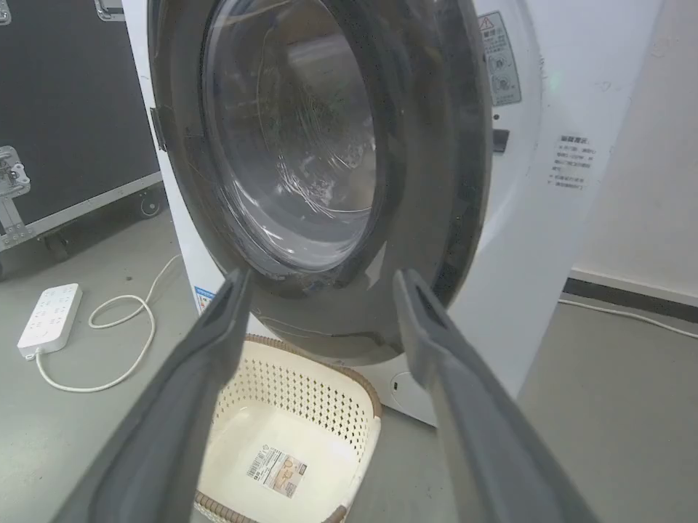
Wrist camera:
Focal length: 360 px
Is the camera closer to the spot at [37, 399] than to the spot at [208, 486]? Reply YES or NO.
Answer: NO
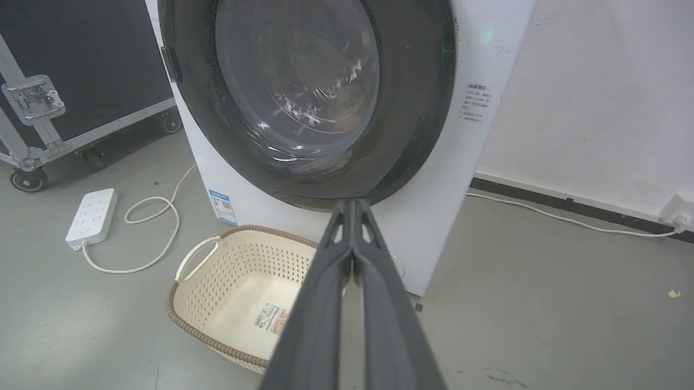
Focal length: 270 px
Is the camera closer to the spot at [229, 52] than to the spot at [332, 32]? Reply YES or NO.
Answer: NO
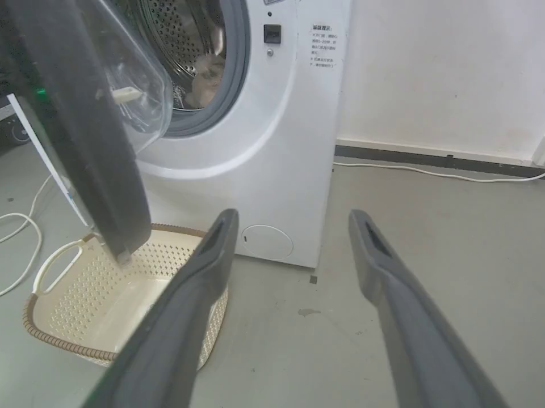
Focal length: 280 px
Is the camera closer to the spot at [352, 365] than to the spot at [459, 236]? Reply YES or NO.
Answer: YES
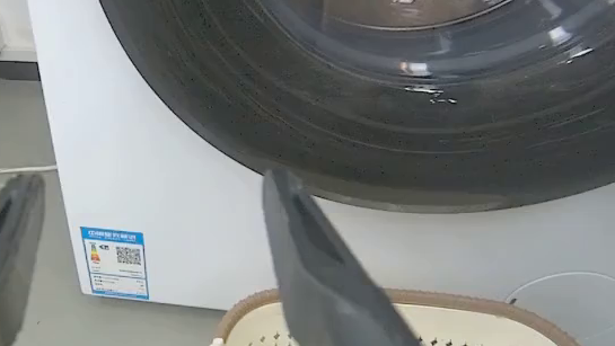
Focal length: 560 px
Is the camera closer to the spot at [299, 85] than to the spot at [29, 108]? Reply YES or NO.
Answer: YES
